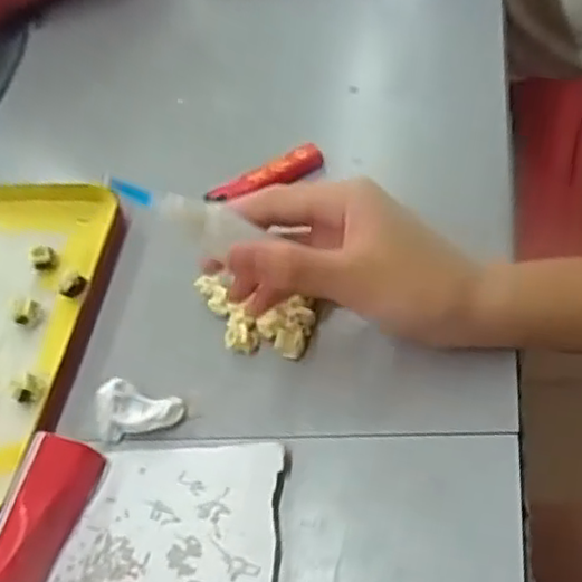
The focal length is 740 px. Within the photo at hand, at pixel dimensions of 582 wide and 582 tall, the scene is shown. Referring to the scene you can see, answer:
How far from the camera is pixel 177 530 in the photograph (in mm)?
351

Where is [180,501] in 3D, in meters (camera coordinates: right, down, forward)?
(-0.054, 0.104, 0.361)

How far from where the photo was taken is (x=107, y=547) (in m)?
0.356

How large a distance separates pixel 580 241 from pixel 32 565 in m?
0.920

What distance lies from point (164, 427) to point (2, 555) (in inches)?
3.82

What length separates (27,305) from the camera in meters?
0.458

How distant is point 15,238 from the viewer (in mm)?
511

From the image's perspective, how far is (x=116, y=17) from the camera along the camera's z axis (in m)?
0.695

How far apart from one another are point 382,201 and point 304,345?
9.5 cm

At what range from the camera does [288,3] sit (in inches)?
26.75

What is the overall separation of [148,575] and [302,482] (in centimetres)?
8.4

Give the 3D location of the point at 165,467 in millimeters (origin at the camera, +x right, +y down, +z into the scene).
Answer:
(-63, 90, 376)

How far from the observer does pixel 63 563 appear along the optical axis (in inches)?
14.07

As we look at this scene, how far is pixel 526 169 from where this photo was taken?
3.312ft

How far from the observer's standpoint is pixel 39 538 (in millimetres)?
347

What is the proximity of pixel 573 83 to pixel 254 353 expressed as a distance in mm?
725

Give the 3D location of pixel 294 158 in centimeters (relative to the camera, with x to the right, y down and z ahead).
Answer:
(0.4, -8.1, 49.0)
